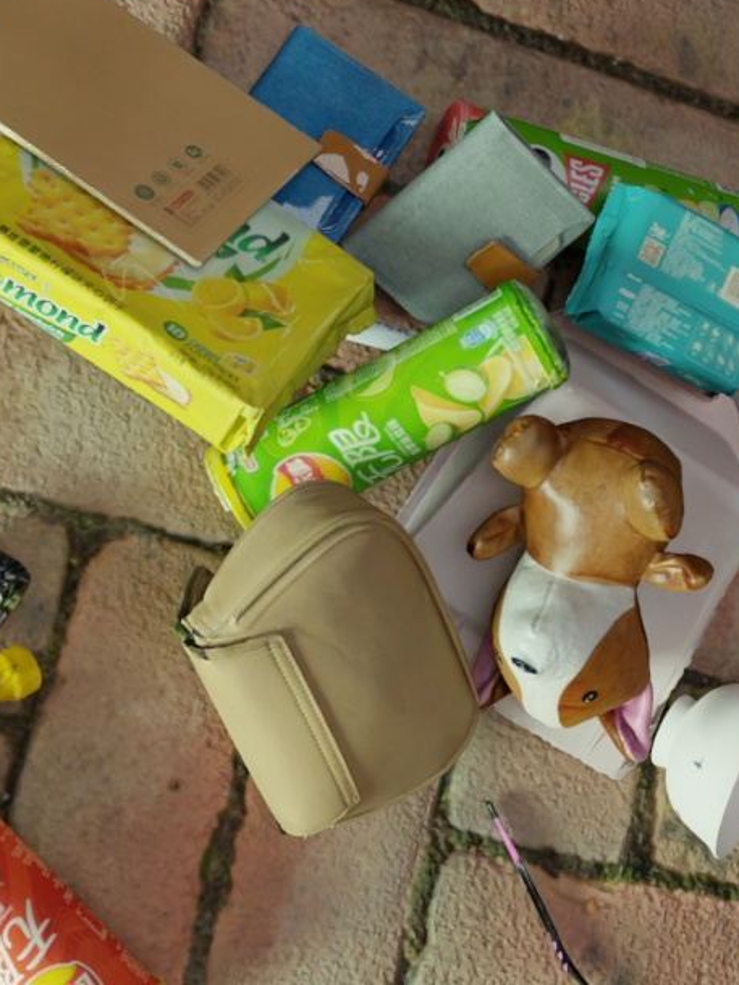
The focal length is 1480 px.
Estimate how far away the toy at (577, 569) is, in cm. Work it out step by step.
Opposite edges: (624, 422), (627, 761)
Physical size parallel to the image plane ~ 19.8 cm
Apparent size = sqrt((627 - 624)**2 + (761 - 422)**2) = 339 px
Depth = focal length * physical size / apparent size = 1480 * 19.8 / 339 = 86.4 cm
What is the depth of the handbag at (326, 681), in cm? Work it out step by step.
Opposite edges: (263, 509), (414, 792)
Physical size parallel to the image plane ~ 18.7 cm
Apparent size = sqrt((414 - 263)**2 + (792 - 509)**2) = 321 px
Depth = focal length * physical size / apparent size = 1480 * 18.7 / 321 = 86.2 cm
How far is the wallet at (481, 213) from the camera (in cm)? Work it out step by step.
Opposite edges: (379, 295), (540, 157)
Physical size parallel to the image plane ~ 13.3 cm
Apparent size = sqrt((540 - 379)**2 + (295 - 157)**2) = 212 px
Depth = focal length * physical size / apparent size = 1480 * 13.3 / 212 = 92.8 cm
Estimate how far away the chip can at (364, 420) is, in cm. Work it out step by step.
Opposite edges: (223, 507), (552, 323)
Physical size parallel to the image plane ~ 22.6 cm
Apparent size = sqrt((552 - 223)**2 + (507 - 323)**2) = 377 px
Depth = focal length * physical size / apparent size = 1480 * 22.6 / 377 = 88.7 cm
